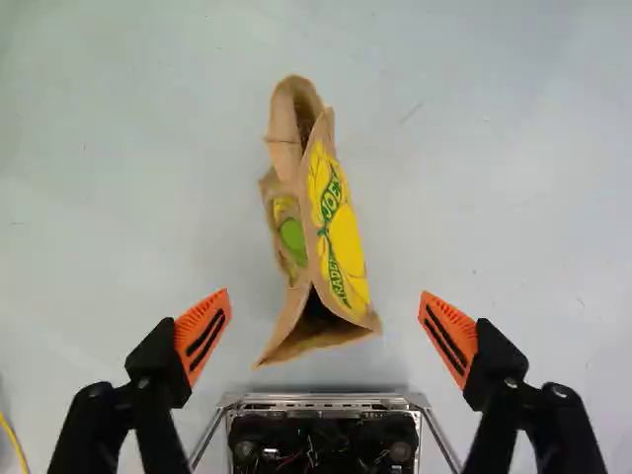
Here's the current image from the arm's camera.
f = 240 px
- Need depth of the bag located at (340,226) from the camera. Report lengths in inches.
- 19.2 inches
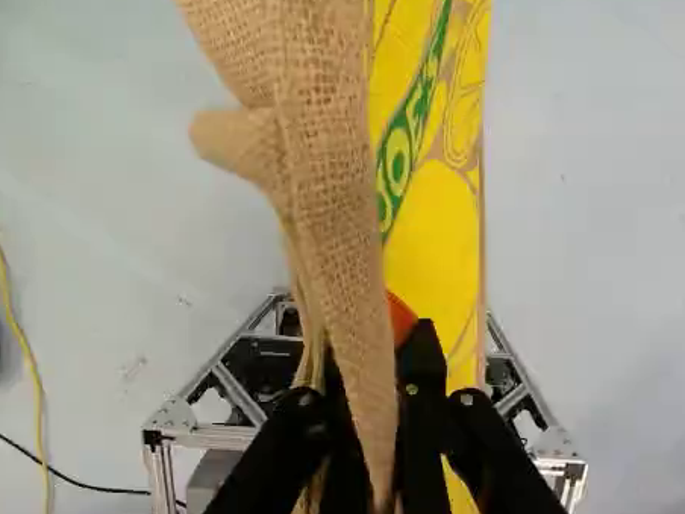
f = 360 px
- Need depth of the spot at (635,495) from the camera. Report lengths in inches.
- 41.5 inches
